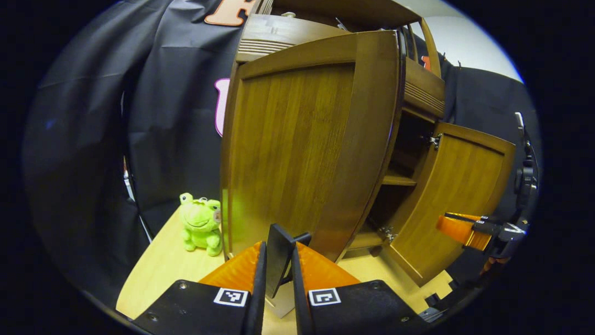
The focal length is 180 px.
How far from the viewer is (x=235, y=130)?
11.39 inches

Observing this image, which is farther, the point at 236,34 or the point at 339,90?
the point at 236,34

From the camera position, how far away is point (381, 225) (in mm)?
558

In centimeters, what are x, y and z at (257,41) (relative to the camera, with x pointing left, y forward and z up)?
(6.4, 23.1, 25.4)

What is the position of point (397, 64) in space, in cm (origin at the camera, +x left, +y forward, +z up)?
(-6.0, 7.4, 6.6)

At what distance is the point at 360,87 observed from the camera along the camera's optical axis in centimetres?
9.7

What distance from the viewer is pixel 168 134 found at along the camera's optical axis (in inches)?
17.97

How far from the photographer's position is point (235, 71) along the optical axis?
0.250 metres

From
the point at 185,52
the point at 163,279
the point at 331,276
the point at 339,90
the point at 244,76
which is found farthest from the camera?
the point at 185,52

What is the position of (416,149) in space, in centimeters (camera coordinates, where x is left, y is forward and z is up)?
(-36.3, 44.5, 5.9)

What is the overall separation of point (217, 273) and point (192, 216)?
0.406 metres

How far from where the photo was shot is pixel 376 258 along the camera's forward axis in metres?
0.536

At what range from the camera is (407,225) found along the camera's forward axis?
43.5 centimetres

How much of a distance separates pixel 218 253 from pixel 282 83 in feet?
1.824

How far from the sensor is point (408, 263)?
1.230 ft

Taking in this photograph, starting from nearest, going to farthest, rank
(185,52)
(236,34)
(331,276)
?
(331,276) → (185,52) → (236,34)

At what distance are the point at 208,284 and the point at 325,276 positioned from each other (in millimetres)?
65

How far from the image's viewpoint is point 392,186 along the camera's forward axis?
1.763 ft

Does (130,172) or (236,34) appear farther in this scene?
(236,34)

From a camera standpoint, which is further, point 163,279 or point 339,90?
point 163,279

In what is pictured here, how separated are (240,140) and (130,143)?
1.411 ft

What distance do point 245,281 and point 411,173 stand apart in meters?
0.541

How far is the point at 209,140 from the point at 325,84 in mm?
550
